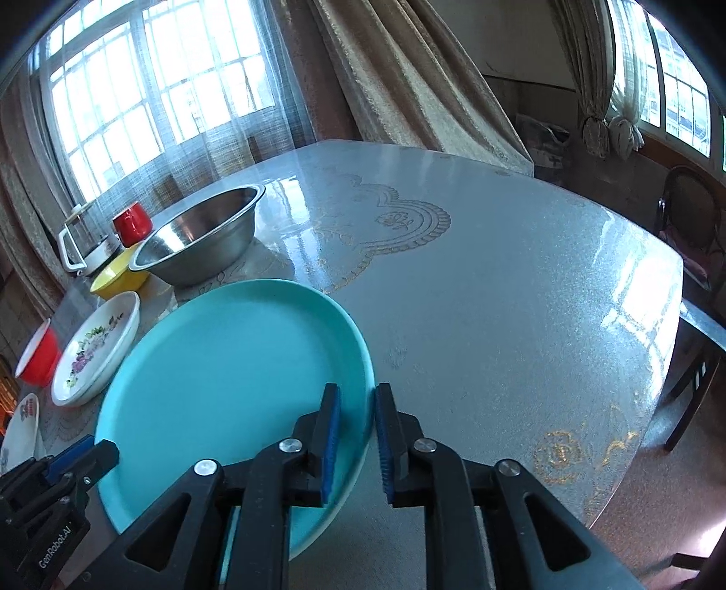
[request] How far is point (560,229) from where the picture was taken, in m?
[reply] 0.207 m
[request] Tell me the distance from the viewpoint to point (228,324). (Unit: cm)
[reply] 18.4 cm
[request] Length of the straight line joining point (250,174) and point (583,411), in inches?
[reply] 29.6 in
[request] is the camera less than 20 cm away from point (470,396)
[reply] Yep
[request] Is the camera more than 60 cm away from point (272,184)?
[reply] Nope
